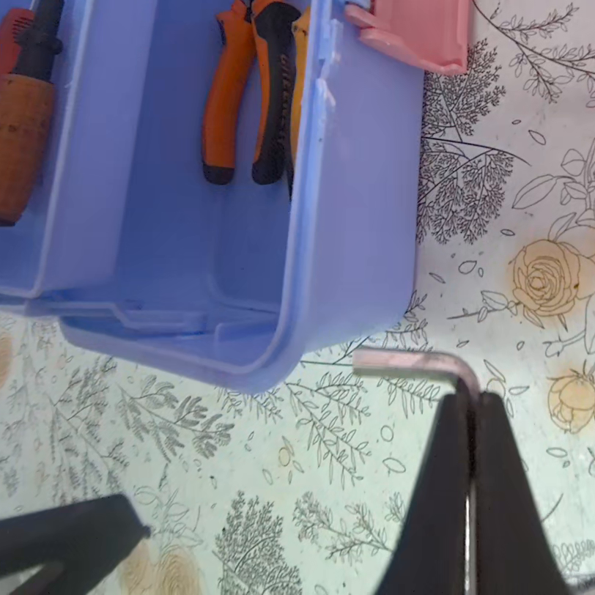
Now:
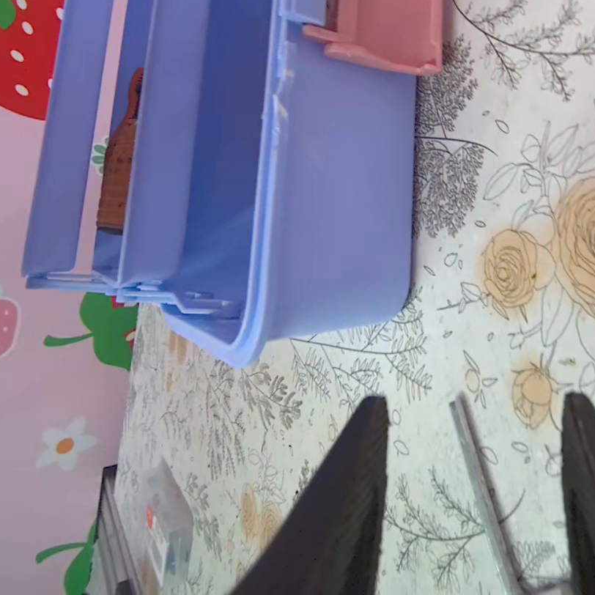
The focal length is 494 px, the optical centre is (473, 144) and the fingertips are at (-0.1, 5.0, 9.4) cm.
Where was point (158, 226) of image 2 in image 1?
[91, 219]
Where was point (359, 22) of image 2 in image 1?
[393, 9]
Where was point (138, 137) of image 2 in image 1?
[69, 103]
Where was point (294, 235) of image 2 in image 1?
[329, 240]
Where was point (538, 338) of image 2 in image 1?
[580, 346]
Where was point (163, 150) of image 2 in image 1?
[100, 124]
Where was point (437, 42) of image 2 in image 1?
[464, 42]
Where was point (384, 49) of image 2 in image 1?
[414, 42]
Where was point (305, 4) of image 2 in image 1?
out of view
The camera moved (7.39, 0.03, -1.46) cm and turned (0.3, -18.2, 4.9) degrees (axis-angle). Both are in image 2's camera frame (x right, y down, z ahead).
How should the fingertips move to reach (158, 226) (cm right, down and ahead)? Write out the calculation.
Match in image 1: (91, 219)
Lens distortion: small
Without the rotation = (91, 219) rotated by (-0.3, 18.2, -4.9) degrees = (304, 231)
Parallax in x = 304 − 158 = 146 px
Pixels from centre = 304 − 473 = -169 px
Depth = (focal length × move right − pixels from centre × move ahead) / parallax = (494 × 7.39 − (-169) × (-1.46)) / 146 = (3650.66 − 246.74) / 146 = 3403.92 / 146 = 23.3 cm
Right of the camera ≈ -14.9 cm
Down from the camera ≈ 3.6 cm
Offset = (right, down, depth) − fingertips = (-14.9, 3.6, 23.3) − (-0.1, 5.0, 9.4) = (-14.8, -1.4, 13.9) cm
Between the fingers? no
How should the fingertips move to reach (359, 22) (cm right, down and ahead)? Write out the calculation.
Match in image 1: (393, 9)
Lens distortion: small
Without the rotation = (393, 9) rotated by (-0.3, 18.2, -4.9) degrees = (540, 13)
Parallax in x = 540 − 359 = 181 px
Pixels from centre = 540 − 473 = 67 px
Depth = (focal length × move right − pixels from centre × move ahead) / parallax = (494 × 7.39 − 67 × (-1.46)) / 181 = (3650.66 − (-97.82)) / 181 = 3748.48 / 181 = 20.7 cm
Right of the camera ≈ -4.8 cm
Down from the camera ≈ -4.8 cm
Offset = (right, down, depth) − fingertips = (-4.8, -4.8, 20.7) − (-0.1, 5.0, 9.4) = (-4.7, -9.8, 11.3) cm
Between the fingers? no
